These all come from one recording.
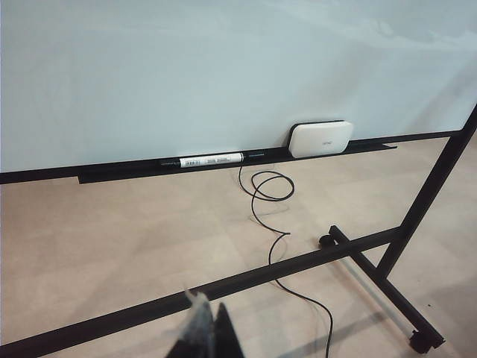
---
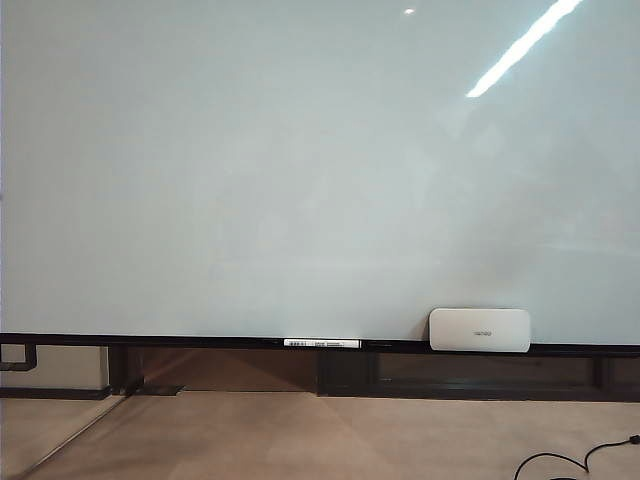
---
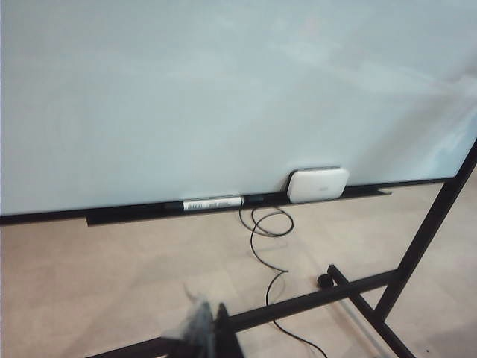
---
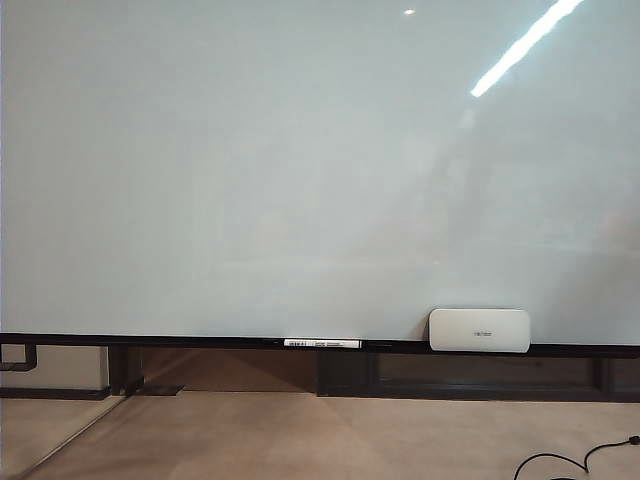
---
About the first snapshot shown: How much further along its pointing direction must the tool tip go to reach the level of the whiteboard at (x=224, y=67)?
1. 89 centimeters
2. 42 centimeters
2. 42 centimeters
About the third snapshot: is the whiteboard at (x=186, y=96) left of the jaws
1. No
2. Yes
2. Yes
